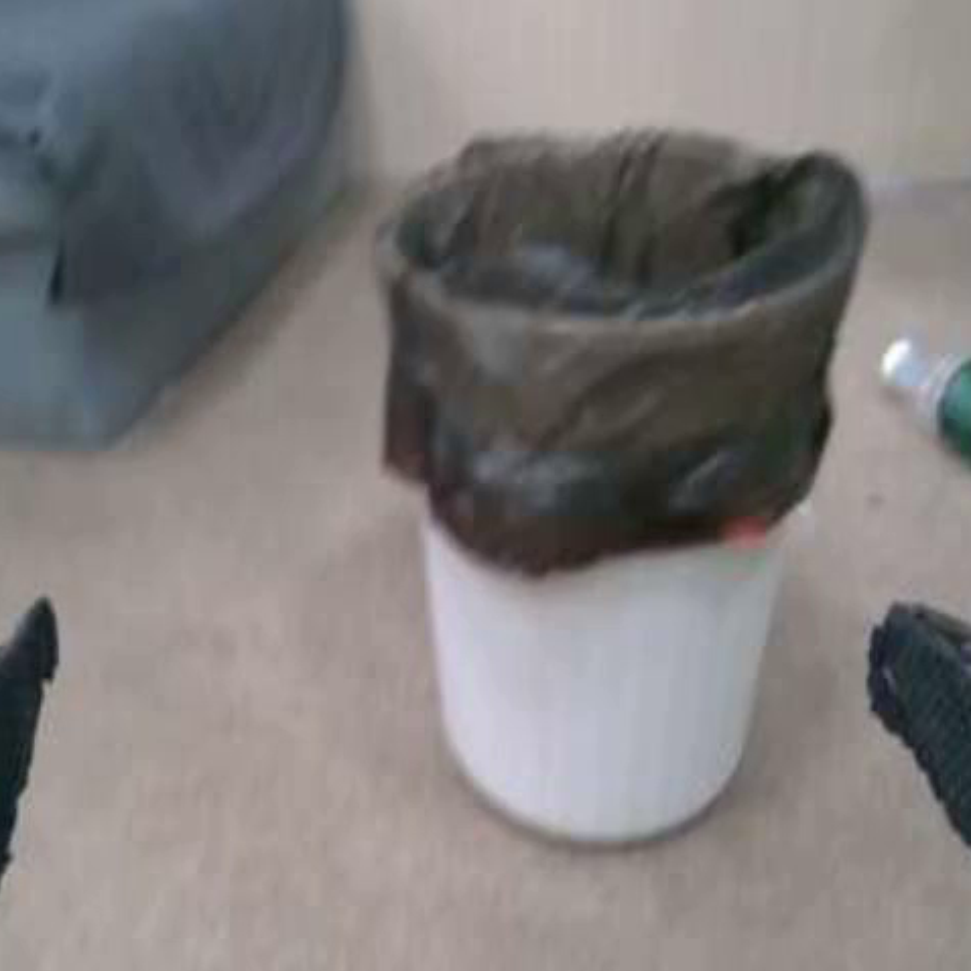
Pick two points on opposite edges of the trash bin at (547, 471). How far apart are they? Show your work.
Real span ≈ 22.7 cm
Opposite edges: (384, 445), (791, 512)
Apparent span = sqrt((791 - 384)^2 + (512 - 445)^2) = 412 px
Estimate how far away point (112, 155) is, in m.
0.92
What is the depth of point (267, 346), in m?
1.18
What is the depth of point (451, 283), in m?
0.49
